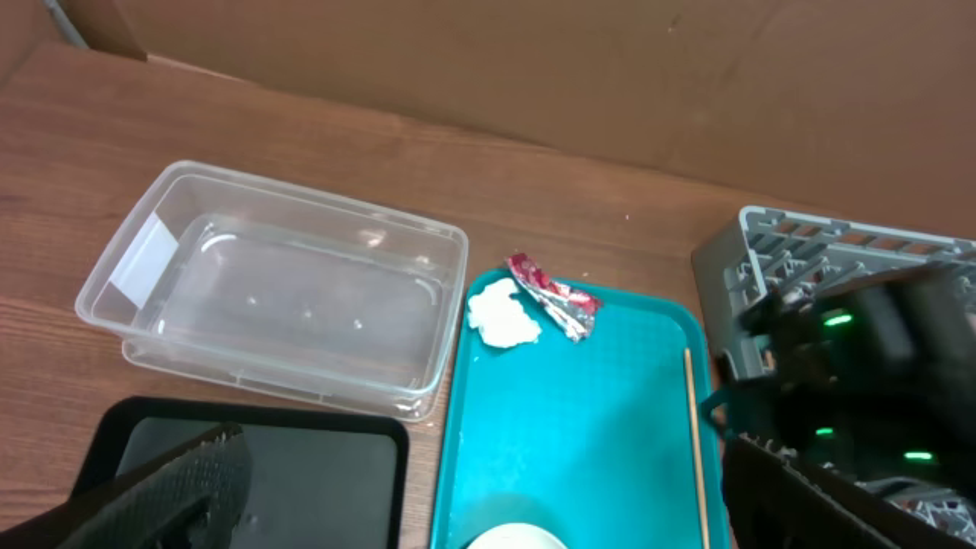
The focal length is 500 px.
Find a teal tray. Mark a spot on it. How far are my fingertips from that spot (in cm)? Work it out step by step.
Where the fingertips would meet: at (484, 451), depth ≈ 9.5 cm
Teal tray: at (568, 462), depth ≈ 52.6 cm
Ahead = object depth − fingertip depth = 52.6 − 9.5 = 43.1 cm
Right of the fingertips ≈ 8.4 cm
Down from the fingertips ≈ 16.5 cm
Total distance = √(ahead² + right² + down²) = √(43.1² + 8.4² + 16.5²) = 46.9 cm
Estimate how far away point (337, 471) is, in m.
0.477
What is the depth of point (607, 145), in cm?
74.2
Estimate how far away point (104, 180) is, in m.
0.583
